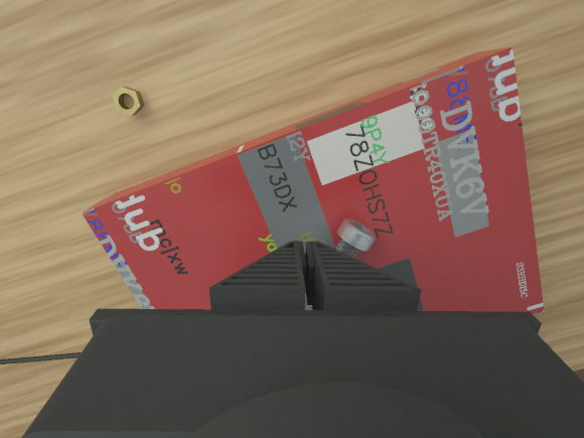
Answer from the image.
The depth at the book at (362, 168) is one hundred seventy-seven millimetres.
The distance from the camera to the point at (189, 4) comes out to one hundred seventy-two millimetres.
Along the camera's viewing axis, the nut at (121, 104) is one hundred eighty-four millimetres out.
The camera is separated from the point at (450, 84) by one hundred sixty-four millimetres.
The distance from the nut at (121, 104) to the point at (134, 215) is sixty millimetres.
